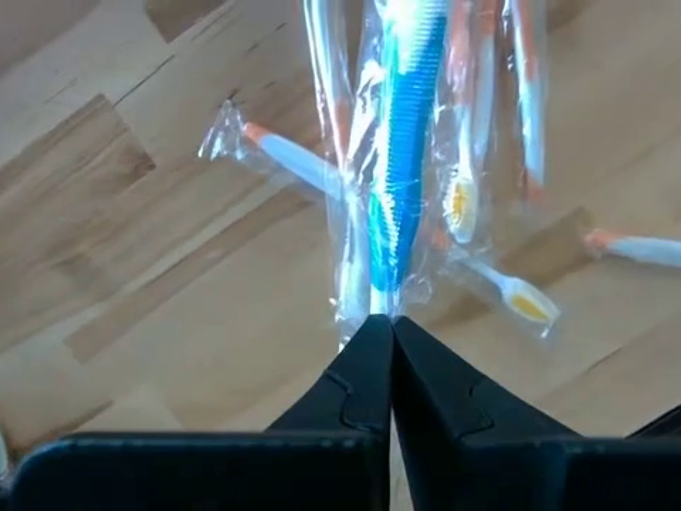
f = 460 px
[request] Depth reading at the blue handle at <392, 156>? Answer in millimetres.
[reply] About 98 mm.
[request] Depth reading at point <607, 216>? Answer in millimetres.
[reply] About 239 mm.
[request] Depth reading at point <0, 148>? Answer in millimetres.
[reply] About 224 mm.
